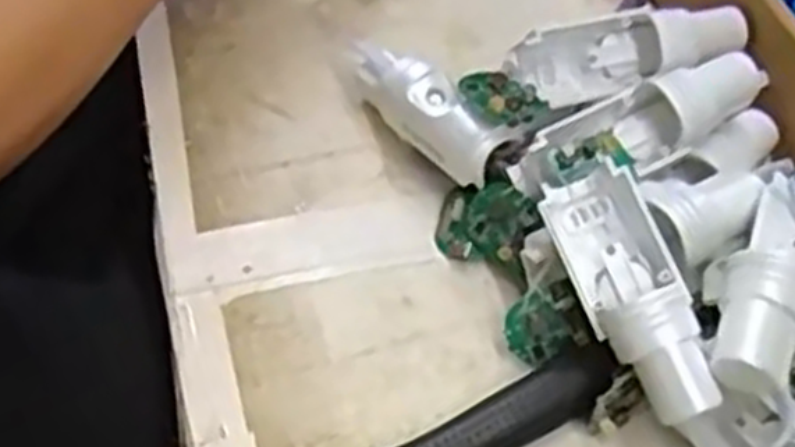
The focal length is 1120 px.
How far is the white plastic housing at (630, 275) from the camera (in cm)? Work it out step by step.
Endpoints: (580, 179), (695, 417)
Actual size ≈ 9.3 cm
Apparent size = √((695 − 580)² + (417 − 179)²) = 264 px
Depth = focal length × actual size ÷ apparent size = 1120 × 9.3 ÷ 264 = 39.5 cm
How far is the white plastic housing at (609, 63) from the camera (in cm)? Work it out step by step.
Endpoints: (502, 71), (746, 17)
Actual size ≈ 10.7 cm
Apparent size = √((746 − 502)² + (71 − 17)²) = 250 px
Depth = focal length × actual size ÷ apparent size = 1120 × 10.7 ÷ 250 = 47.9 cm
